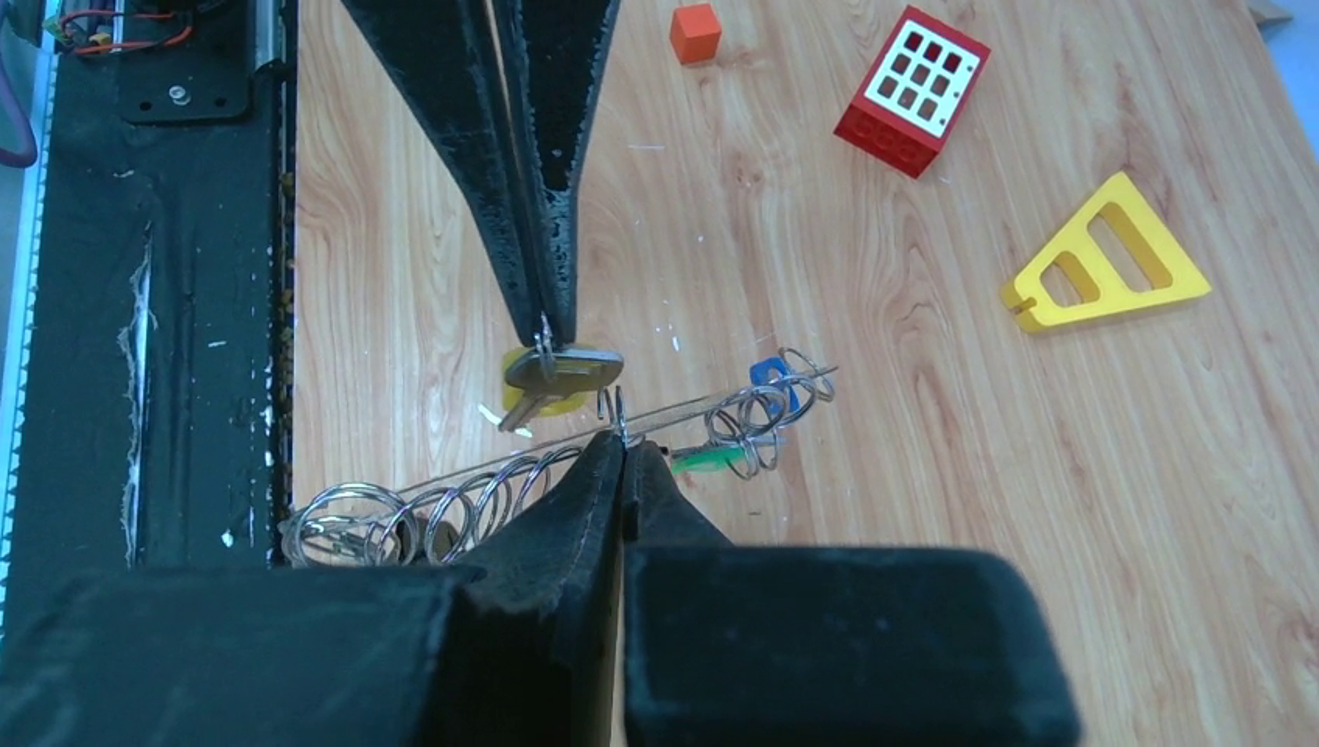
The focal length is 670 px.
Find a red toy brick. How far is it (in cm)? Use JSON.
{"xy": [909, 101], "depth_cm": 41.7}
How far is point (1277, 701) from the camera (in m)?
0.370
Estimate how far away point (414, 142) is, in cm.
40.8
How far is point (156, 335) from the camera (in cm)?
35.6
